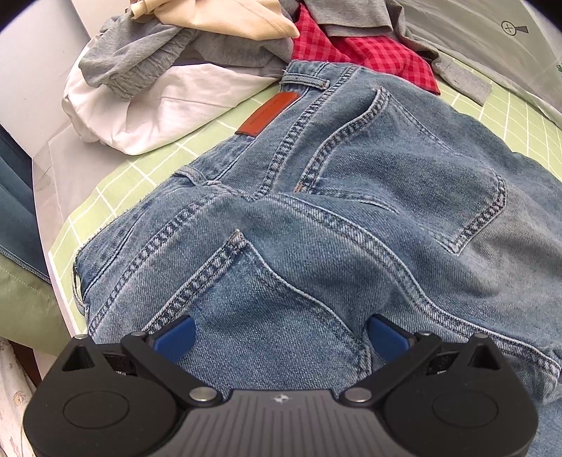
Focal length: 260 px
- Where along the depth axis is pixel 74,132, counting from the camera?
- Approximately 29.8 cm.
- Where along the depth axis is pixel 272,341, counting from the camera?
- Approximately 13.6 cm.
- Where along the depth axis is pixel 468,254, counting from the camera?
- Approximately 14.0 cm.
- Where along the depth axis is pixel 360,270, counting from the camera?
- Approximately 13.0 cm.
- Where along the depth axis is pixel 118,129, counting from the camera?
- Approximately 21.7 cm.
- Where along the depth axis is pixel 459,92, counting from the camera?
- Approximately 22.1 cm.
